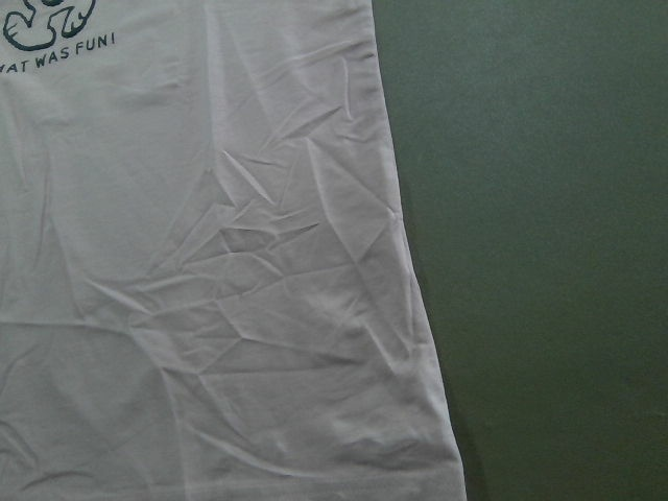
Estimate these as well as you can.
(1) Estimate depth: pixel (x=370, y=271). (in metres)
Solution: The camera is 0.263 metres from pixel (x=370, y=271).
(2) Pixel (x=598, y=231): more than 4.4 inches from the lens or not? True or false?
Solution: true
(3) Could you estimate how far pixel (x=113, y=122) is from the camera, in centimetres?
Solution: The camera is 33.2 centimetres from pixel (x=113, y=122).
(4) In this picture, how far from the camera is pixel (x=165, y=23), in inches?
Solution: About 13.6 inches.
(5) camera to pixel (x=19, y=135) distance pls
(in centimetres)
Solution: Roughly 34.8 centimetres.
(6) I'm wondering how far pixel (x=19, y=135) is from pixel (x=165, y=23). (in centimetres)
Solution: I get 13.3 centimetres.
